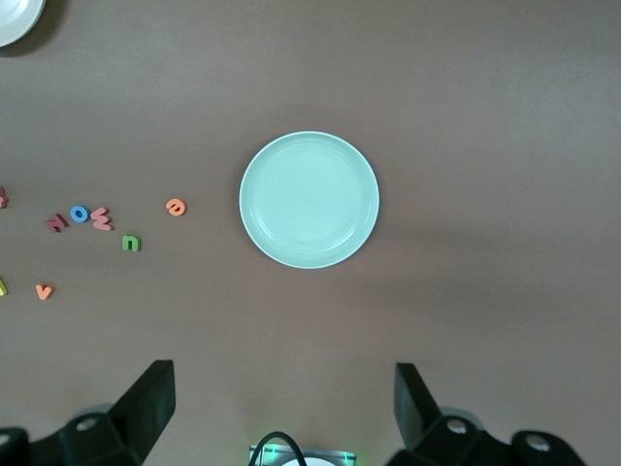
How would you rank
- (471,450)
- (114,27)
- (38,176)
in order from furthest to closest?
(38,176) > (114,27) > (471,450)

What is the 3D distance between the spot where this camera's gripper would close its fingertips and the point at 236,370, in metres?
0.519

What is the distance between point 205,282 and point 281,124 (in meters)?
0.273

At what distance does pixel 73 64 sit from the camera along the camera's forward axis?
0.510m

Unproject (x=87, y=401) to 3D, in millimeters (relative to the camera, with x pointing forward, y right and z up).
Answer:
(657, -398, -295)

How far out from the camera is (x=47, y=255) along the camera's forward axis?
0.585m

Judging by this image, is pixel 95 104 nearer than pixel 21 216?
Yes

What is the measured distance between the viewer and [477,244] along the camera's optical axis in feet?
1.891

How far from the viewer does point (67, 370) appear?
2.101ft

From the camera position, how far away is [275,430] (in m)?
0.671

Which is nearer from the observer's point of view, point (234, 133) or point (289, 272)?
point (234, 133)

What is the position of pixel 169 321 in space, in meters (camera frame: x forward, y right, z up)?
(0.615, -0.236, -0.143)

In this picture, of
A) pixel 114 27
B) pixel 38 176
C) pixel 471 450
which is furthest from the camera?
pixel 38 176

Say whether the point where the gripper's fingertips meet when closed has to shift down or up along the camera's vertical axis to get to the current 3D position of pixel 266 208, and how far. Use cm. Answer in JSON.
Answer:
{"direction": "up", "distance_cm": 9.9}

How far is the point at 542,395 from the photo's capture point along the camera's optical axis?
647 millimetres

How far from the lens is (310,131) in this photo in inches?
20.07

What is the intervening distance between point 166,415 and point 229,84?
46.8 cm

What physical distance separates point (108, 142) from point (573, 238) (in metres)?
0.712

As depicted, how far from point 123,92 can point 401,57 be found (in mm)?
386

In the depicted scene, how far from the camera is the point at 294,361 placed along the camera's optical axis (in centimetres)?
63.2

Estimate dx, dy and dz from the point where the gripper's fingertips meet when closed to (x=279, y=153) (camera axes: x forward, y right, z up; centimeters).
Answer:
(36.8, -3.6, 17.4)

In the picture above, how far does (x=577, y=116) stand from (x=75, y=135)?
0.717 metres

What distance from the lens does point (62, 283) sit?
0.598 m

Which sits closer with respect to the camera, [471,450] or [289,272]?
[471,450]

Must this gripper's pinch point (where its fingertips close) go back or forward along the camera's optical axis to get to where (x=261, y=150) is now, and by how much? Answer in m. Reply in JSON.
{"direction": "forward", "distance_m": 0.349}

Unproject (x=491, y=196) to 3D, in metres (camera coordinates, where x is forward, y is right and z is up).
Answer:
(0.557, 0.266, 0.057)

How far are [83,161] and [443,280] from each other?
57.2 cm
